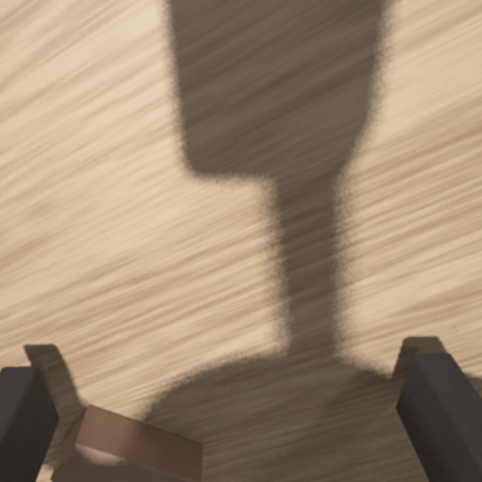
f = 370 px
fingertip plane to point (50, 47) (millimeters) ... 9
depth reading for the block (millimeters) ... 113
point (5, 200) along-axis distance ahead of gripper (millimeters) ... 9
